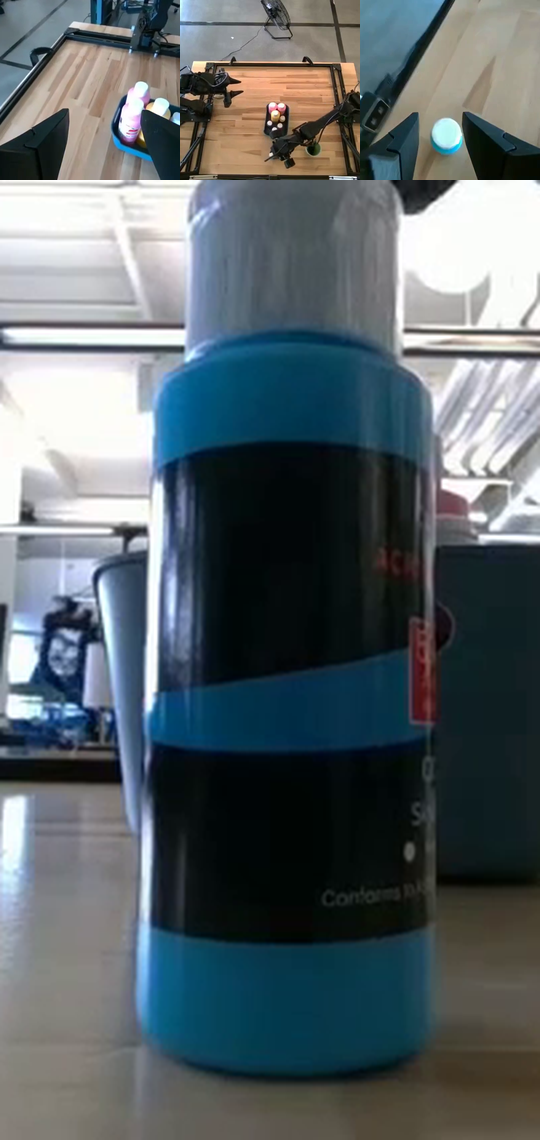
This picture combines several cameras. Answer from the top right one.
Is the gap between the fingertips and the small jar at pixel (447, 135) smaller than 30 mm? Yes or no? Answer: No.
